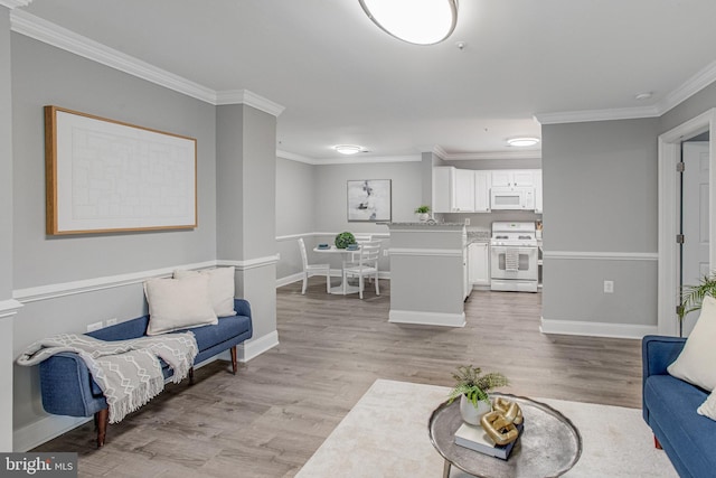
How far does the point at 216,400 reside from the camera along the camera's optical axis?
3.30 m

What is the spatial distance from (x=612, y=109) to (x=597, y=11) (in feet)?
8.47

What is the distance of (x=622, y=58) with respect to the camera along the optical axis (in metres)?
3.28

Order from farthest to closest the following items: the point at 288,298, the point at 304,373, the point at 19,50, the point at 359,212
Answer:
the point at 359,212, the point at 288,298, the point at 304,373, the point at 19,50

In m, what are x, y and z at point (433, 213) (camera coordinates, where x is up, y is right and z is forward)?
(0.45, 1.31, 7.98)

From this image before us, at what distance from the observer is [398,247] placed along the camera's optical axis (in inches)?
221

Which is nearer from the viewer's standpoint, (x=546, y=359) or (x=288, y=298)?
(x=546, y=359)

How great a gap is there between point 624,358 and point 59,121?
4812mm

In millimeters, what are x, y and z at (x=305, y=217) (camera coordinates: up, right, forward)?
(426, -1042, 9180)

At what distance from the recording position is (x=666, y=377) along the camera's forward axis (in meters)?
2.45

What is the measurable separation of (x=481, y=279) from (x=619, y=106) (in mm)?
3957

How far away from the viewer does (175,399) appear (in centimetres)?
332

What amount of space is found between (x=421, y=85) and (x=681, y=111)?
2.37 metres

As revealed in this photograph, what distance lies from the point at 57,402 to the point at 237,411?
3.50 feet

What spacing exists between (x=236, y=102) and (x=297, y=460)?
3009 mm

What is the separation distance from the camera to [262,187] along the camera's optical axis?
4.40m

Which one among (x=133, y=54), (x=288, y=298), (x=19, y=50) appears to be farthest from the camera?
(x=288, y=298)

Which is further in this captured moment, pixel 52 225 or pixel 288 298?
pixel 288 298

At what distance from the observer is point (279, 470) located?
2.39m

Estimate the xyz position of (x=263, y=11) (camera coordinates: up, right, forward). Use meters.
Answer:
(1.25, -0.52, 2.51)

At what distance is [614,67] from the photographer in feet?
11.4

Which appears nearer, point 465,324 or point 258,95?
point 258,95

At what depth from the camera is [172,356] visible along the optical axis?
2.94m
